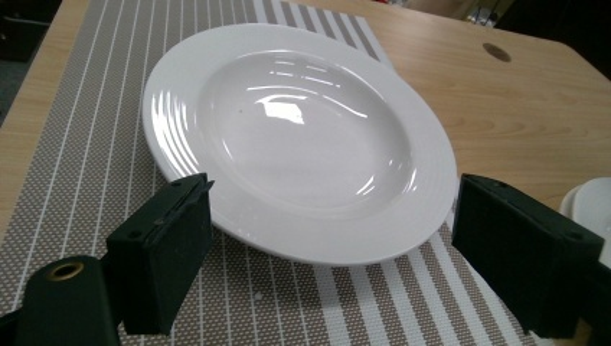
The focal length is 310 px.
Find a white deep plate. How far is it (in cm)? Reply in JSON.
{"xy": [278, 113], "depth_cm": 24.1}
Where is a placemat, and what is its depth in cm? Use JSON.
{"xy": [414, 299], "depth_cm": 18.9}
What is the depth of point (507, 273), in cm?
7.2
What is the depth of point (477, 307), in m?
0.20
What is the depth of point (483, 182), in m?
0.08
